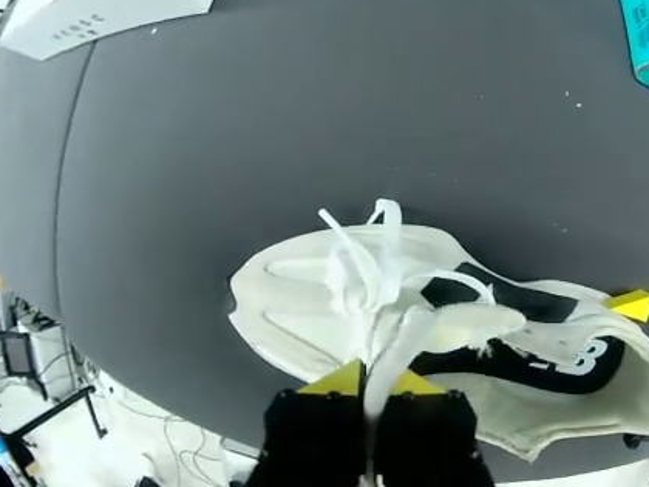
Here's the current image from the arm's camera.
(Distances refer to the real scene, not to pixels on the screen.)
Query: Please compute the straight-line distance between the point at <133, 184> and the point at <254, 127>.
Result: 13.2 cm
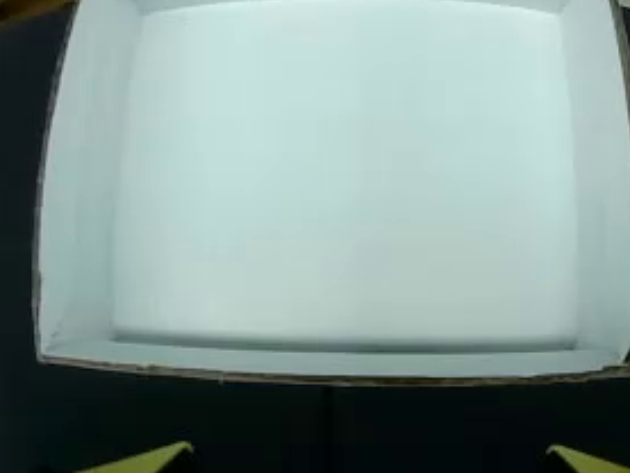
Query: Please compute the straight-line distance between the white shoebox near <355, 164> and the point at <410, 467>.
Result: 23.5 cm
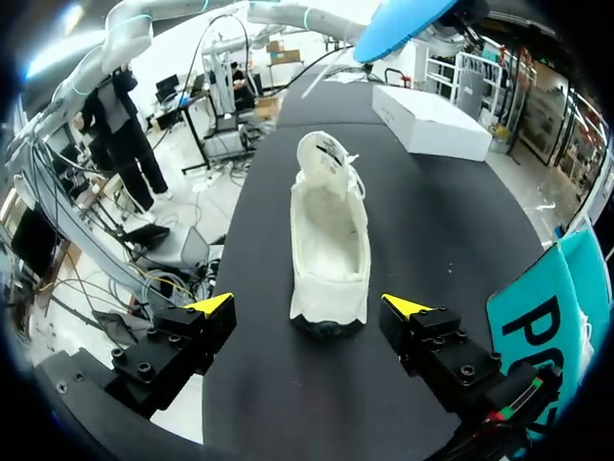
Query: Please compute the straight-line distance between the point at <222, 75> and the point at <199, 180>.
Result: 110.0 cm
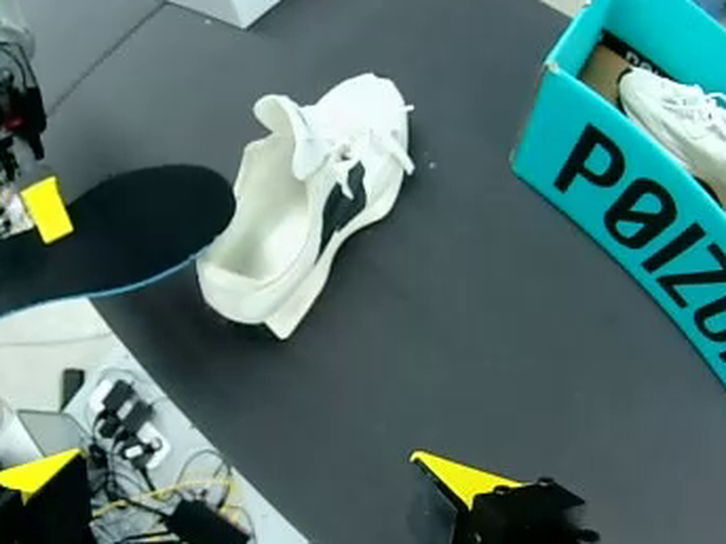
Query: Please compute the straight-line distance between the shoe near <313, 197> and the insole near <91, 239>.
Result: 16.5 cm
